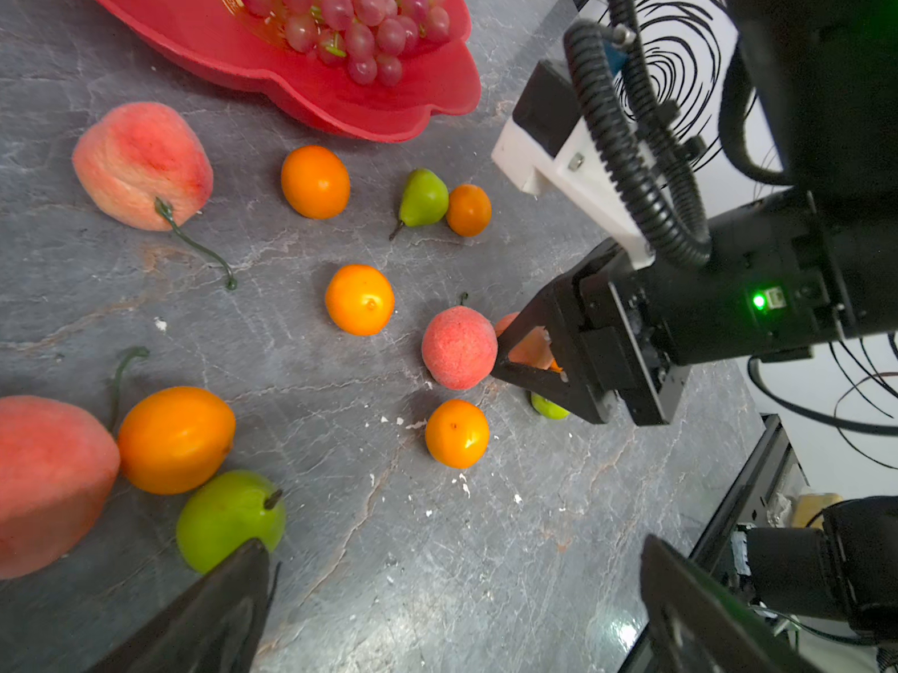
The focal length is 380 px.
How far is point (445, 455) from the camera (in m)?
0.186
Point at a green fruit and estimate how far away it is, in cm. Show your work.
Location: (233, 512)
Endpoints: (176, 534), (283, 501)
Apparent size = √((283 - 176)² + (534 - 501)²) = 112 px
True size ≈ 3.5 cm
Distance from the camera = focal length · true size / apparent size = 380 · 3.5 / 112 = 11.9 cm
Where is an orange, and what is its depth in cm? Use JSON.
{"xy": [176, 432], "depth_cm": 12.0}
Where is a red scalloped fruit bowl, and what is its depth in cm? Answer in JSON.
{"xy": [187, 23], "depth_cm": 19.8}
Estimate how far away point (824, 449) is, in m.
0.539
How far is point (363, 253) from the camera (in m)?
0.220
